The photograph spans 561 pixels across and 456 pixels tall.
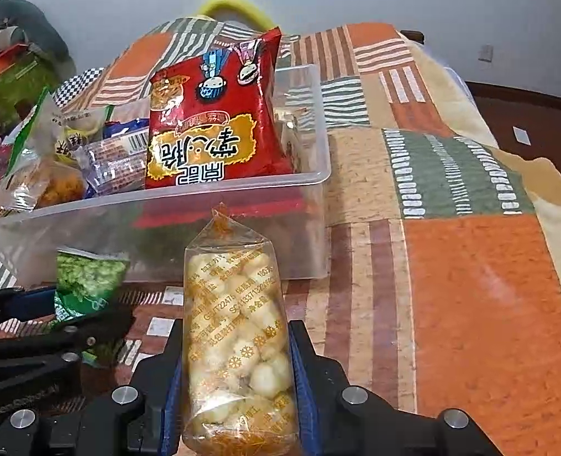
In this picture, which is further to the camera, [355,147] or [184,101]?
[355,147]

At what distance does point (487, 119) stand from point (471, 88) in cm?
24.9

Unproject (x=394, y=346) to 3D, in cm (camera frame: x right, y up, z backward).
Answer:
(5.6, -5.5, -15.2)

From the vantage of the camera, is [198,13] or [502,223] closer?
[502,223]

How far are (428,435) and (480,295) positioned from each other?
0.386ft

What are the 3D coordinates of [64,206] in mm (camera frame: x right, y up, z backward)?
(-118, 14, -162)

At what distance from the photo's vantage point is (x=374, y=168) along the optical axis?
239mm

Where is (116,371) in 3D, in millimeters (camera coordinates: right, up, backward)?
(-87, -78, -158)

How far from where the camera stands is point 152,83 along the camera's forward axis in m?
0.192

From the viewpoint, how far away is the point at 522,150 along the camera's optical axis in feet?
3.902

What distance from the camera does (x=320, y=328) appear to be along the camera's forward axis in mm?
166

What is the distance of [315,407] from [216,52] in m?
0.189

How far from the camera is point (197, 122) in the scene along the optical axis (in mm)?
177

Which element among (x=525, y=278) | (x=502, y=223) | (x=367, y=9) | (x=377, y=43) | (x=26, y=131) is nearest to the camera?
(x=525, y=278)

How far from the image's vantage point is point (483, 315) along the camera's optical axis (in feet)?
0.492

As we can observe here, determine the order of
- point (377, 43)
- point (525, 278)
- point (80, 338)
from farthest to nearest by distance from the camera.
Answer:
1. point (377, 43)
2. point (525, 278)
3. point (80, 338)

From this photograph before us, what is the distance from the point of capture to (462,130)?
1.291 ft

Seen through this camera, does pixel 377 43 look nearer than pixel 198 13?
Yes

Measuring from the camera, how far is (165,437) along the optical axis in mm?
62

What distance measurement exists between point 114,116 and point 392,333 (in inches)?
11.38

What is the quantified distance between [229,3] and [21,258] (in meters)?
1.473

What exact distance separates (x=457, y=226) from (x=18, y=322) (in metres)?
0.312

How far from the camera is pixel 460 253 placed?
17.7cm
